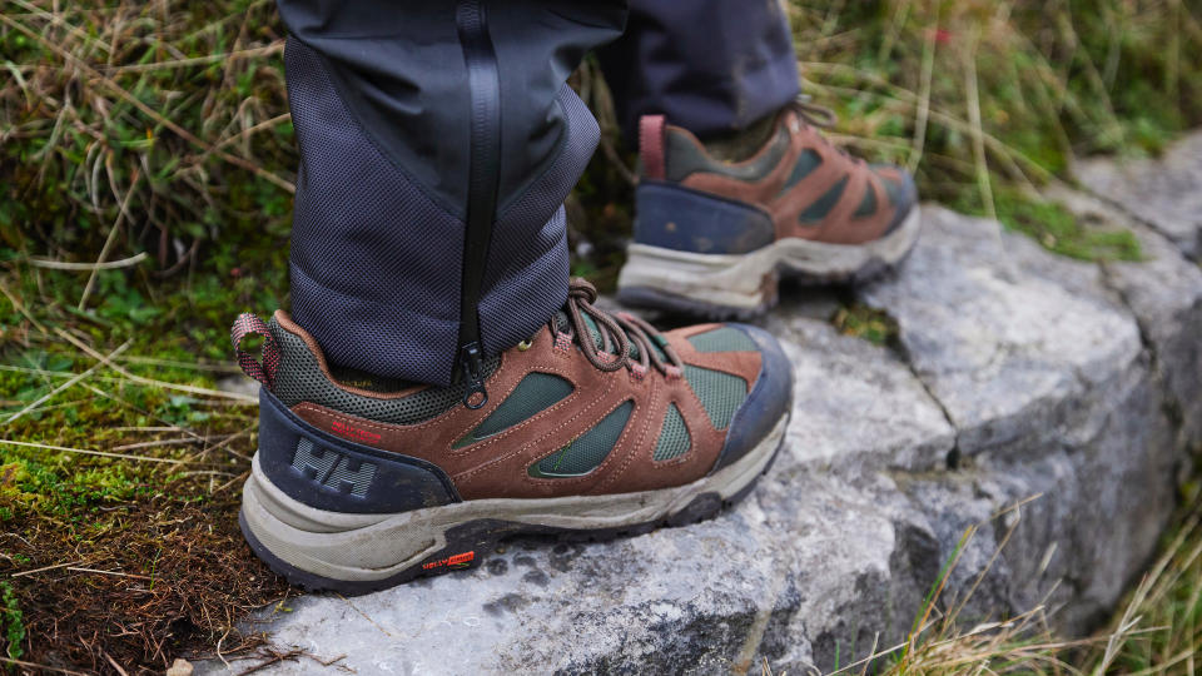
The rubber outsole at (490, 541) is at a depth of 0.65 meters.
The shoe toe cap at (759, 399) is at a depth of 0.70 meters.
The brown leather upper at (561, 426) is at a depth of 0.64 meters.
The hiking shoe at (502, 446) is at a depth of 0.62 meters.
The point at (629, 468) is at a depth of 0.66 meters.
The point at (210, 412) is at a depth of 0.73 meters.
